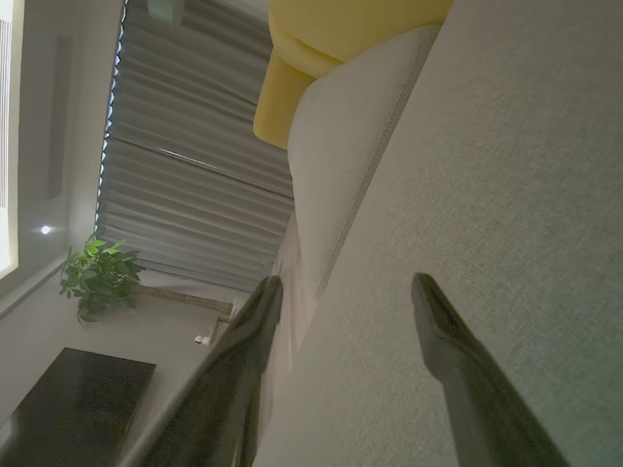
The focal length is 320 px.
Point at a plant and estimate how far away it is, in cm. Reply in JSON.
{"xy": [98, 275], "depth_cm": 293.1}
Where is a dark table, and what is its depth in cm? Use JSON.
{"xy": [76, 409], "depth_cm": 215.3}
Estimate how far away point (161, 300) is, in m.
3.472
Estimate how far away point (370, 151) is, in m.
0.549
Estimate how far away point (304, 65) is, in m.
1.787
